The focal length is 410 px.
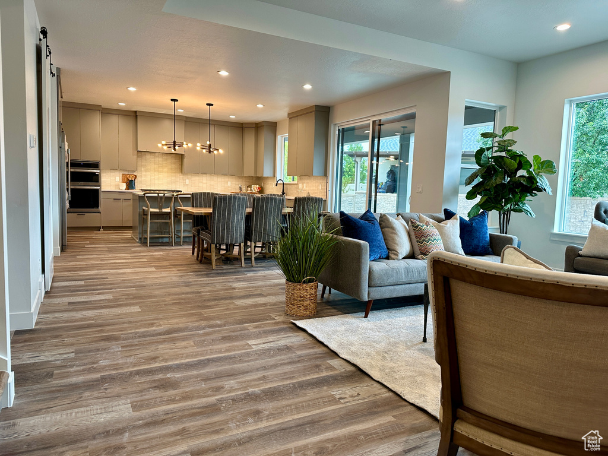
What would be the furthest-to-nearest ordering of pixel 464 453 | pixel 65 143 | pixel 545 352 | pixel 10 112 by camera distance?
pixel 65 143
pixel 10 112
pixel 464 453
pixel 545 352

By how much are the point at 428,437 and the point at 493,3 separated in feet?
13.1

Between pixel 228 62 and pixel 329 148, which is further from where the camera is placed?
pixel 329 148

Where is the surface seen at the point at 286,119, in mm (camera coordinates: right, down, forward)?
(-417, -2582, 9836)

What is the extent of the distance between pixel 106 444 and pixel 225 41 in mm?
4075

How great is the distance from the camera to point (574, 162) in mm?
5277

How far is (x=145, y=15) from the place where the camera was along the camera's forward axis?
399 cm

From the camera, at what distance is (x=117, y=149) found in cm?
947

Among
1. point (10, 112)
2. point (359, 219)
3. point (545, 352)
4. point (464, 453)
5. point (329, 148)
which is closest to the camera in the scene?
point (545, 352)

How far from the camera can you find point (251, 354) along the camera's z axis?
8.89 ft

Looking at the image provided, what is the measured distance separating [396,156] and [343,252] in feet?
11.4

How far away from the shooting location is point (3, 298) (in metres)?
1.96

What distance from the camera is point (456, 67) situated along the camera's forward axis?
5.45 metres

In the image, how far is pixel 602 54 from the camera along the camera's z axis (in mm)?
4879

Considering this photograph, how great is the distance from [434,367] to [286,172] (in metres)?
8.10

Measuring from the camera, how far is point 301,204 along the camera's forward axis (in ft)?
19.5

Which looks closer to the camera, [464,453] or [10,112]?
[464,453]

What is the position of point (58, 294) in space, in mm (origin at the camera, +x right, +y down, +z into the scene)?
(-2361, 637, 3969)

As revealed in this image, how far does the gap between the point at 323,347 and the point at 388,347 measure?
1.46 feet

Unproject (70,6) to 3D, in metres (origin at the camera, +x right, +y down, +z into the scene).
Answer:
(-2.20, -2.10, 3.90)

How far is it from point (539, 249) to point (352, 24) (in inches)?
150

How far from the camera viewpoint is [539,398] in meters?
1.08

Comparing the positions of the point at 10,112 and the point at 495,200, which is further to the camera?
the point at 495,200
